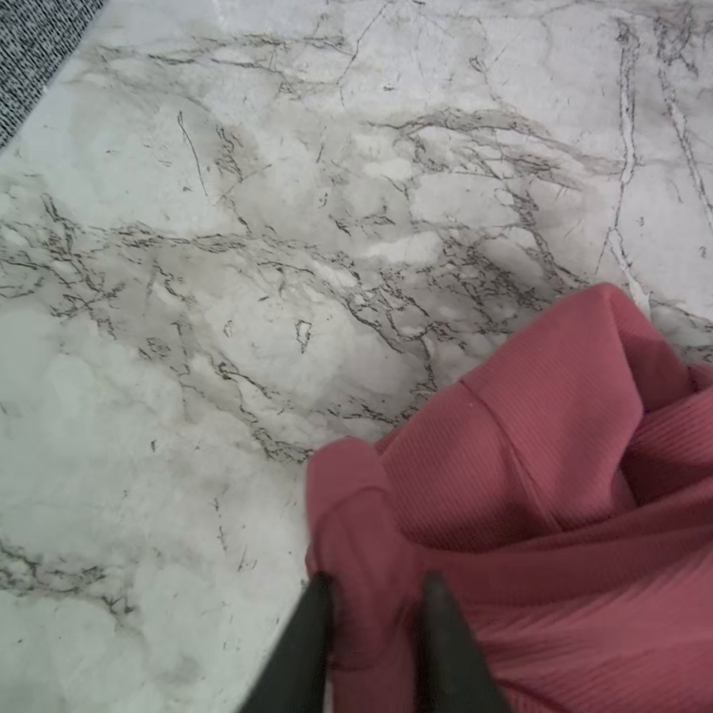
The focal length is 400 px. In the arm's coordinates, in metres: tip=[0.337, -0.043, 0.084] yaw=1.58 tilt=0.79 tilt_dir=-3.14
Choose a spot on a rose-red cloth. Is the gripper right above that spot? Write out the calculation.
Rose-red cloth: at (650, 542)
Spot straight below the gripper: (367, 596)
Gap right in the picture: about 0.073 m
Gap up in the picture: about 0.010 m
Picture right, in the arm's axes = (cos(yaw), sin(yaw)) = (cos(1.58), sin(1.58)) = (-0.009, 1.000)
Picture up, in the arm's axes = (-sin(yaw), cos(yaw)) = (-1.000, -0.009)
Move = gap right * picture right + gap up * picture up = 0.073 * (-0.009, 1.000) + 0.010 * (-1.000, -0.009) = (-0.011, 0.073) m
Goal = tip + move = (0.337, -0.043) + (-0.011, 0.073) = (0.326, 0.030) m
Distance to move = sqrt((-0.011)^2 + 0.073^2) = 0.074 m
Lined up (within 0.02 m)? 0.074 >= 0.02, so no
